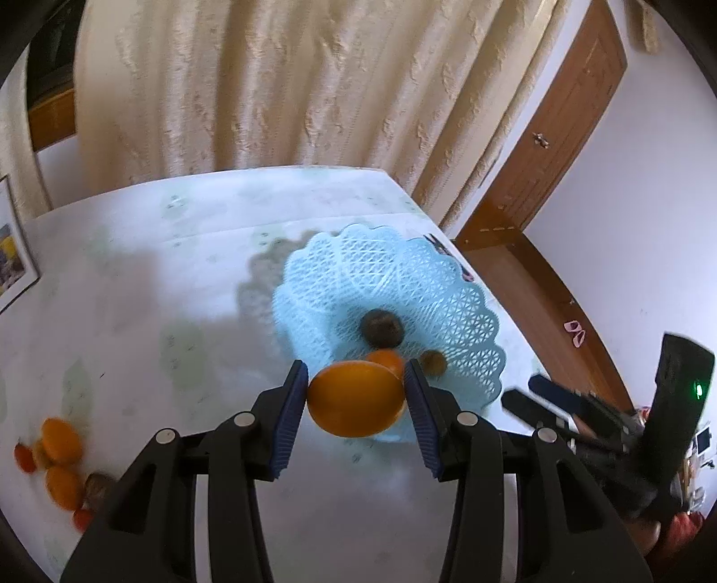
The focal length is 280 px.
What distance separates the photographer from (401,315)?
0.29 metres

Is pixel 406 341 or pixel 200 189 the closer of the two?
pixel 406 341

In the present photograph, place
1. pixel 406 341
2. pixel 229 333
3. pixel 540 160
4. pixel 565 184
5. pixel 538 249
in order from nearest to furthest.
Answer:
1. pixel 229 333
2. pixel 406 341
3. pixel 540 160
4. pixel 565 184
5. pixel 538 249

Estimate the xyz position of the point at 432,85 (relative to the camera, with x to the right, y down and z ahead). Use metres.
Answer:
(0.206, -0.562, 0.557)

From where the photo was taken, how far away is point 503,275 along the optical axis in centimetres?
186.0

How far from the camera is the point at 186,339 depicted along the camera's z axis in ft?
0.68

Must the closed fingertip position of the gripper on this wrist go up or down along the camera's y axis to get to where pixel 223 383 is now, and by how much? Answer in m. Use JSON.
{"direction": "down", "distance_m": 0.036}

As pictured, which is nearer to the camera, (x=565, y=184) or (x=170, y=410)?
(x=170, y=410)

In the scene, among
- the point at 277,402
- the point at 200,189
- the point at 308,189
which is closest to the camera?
the point at 277,402

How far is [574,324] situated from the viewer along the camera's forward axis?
1734 mm

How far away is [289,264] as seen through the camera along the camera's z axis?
0.22 meters

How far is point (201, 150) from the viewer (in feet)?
1.66

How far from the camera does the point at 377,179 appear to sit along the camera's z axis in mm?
474

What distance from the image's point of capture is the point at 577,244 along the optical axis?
1.66m

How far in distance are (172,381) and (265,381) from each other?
0.265ft

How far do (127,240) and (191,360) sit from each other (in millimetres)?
182

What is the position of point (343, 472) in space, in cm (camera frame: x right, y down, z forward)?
(-0.9, 13.7, 18.3)

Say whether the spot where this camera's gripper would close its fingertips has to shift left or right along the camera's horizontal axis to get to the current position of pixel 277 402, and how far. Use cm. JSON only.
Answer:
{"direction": "left", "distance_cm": 2.6}

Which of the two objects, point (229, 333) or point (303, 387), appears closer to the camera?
point (303, 387)

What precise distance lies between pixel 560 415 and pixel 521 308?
1892 millimetres

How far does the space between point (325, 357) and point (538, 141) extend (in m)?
1.60

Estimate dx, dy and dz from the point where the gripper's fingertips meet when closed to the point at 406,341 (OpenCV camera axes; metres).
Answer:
(0.052, 0.011, 0.142)

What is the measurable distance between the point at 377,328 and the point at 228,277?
6.15 inches

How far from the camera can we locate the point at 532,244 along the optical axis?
2020 millimetres

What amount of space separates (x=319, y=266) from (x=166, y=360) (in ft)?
0.54

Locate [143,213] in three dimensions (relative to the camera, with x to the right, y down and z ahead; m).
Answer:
(-0.272, -0.106, 0.266)

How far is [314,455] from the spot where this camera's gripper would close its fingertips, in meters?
0.11
